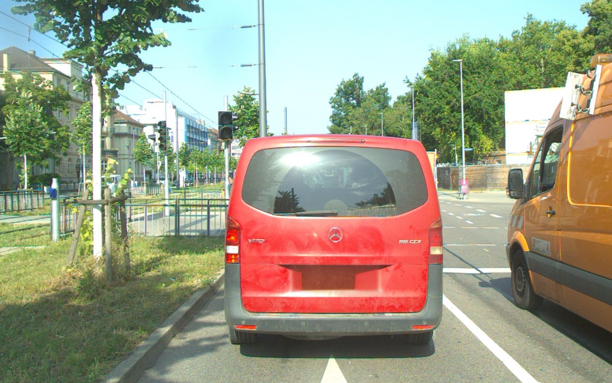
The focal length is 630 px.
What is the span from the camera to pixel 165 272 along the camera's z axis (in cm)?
927

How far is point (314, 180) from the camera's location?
4.90m

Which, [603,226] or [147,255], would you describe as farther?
[147,255]

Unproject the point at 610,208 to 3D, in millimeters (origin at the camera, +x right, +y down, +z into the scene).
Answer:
(2576, 139, 5247)

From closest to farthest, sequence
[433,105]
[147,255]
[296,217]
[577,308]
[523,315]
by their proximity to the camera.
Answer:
1. [296,217]
2. [577,308]
3. [523,315]
4. [147,255]
5. [433,105]

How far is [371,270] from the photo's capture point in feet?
16.2

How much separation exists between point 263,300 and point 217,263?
540cm

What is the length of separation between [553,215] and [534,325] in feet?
3.68

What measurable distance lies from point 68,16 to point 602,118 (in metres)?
6.46

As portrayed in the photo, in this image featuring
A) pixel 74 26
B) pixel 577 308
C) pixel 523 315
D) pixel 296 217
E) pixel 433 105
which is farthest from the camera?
pixel 433 105

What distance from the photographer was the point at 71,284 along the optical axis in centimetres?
849

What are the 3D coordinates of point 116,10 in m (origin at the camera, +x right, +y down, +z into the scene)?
(-2.80, -2.55, 9.46)

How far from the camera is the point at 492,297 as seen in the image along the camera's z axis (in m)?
8.17

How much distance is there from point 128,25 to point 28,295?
135 inches

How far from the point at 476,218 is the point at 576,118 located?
58.5 ft

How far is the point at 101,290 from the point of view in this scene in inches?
307

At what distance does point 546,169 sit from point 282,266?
3.57 metres

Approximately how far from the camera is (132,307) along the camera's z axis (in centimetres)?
702

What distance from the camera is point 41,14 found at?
26.9 ft

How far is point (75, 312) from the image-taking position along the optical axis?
680 cm

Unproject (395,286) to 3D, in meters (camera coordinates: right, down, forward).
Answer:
(0.71, 0.71, 4.98)

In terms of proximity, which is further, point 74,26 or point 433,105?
point 433,105

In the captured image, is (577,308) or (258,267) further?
(577,308)
